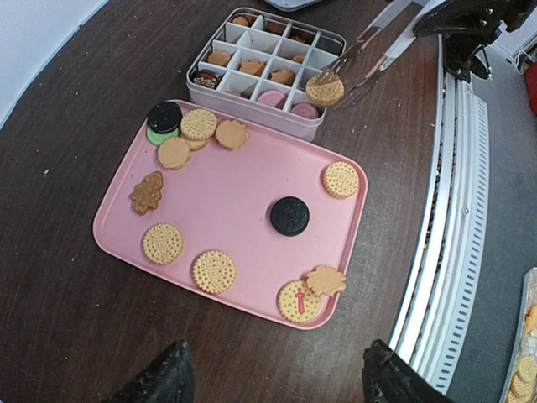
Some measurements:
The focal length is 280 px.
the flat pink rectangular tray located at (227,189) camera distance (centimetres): 33.7
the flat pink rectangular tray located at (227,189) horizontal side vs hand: left
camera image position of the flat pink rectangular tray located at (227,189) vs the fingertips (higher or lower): higher
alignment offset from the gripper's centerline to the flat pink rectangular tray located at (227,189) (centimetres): 6.2 to the left and 2.9 down
